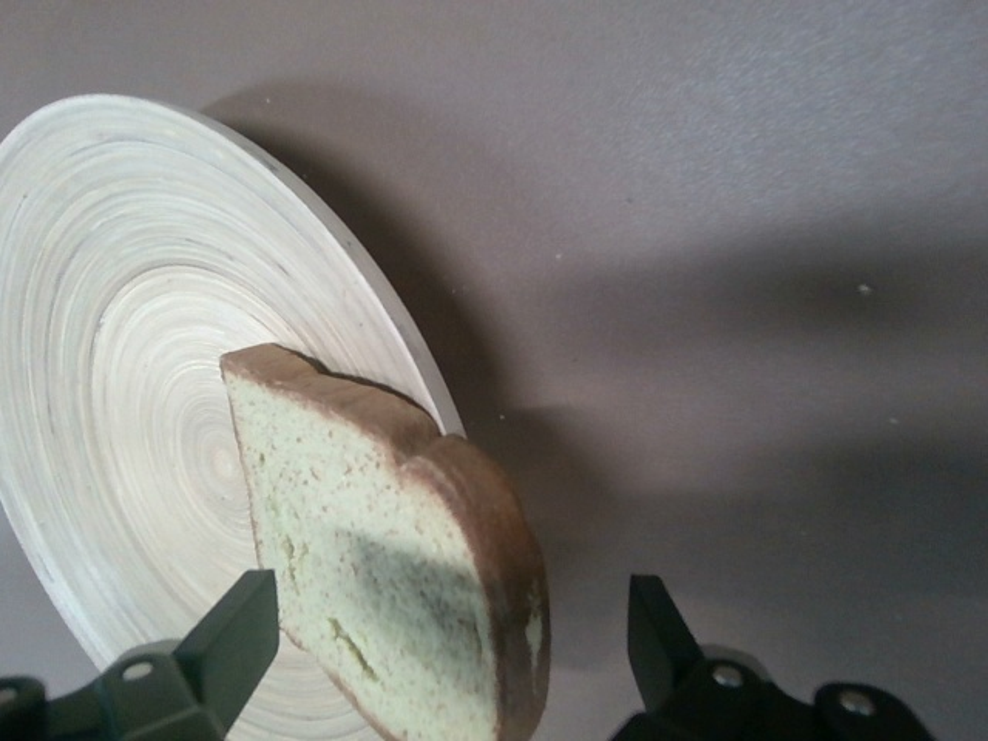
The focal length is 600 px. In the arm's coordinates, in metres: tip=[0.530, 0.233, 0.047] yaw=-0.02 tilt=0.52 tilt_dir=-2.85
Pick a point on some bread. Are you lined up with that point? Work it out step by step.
Bread: pixel (399, 547)
Going straight down, the gripper lands at: (458, 590)
Gap right in the image ≈ -0.011 m
Gap up in the image ≈ 0.016 m
Image right, in the arm's axes = (cos(yaw), sin(yaw)) = (cos(-0.02), sin(-0.02)) = (1.000, -0.020)
Image up, in the arm's axes = (-sin(yaw), cos(yaw)) = (0.020, 1.000)
Move = gap right × image right + gap up × image up = -0.011 × (1.000, -0.020) + 0.016 × (0.020, 1.000) = (-0.011, 0.016) m
Goal = tip + move = (0.530, 0.233) + (-0.011, 0.016) = (0.519, 0.249) m
Distance to move = √((-0.011)² + 0.016²) = 0.019 m
Lined up (within 0.02 m)? 0.019 < 0.02, so yes
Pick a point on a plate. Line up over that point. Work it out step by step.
Plate: pixel (162, 246)
Going straight down, the gripper lands at: (458, 590)
Gap right in the image ≈ -0.153 m
Gap up in the image ≈ 0.089 m
Image right, in the arm's axes = (cos(yaw), sin(yaw)) = (cos(-0.02), sin(-0.02)) = (1.000, -0.020)
Image up, in the arm's axes = (-sin(yaw), cos(yaw)) = (0.020, 1.000)
Move = gap right × image right + gap up × image up = -0.153 × (1.000, -0.020) + 0.089 × (0.020, 1.000) = (-0.151, 0.092) m
Goal = tip + move = (0.530, 0.233) + (-0.151, 0.092) = (0.379, 0.325) m
Distance to move = √((-0.151)² + 0.092²) = 0.177 m
Lined up already (within 0.02 m)? 0.177 ≥ 0.02, so no
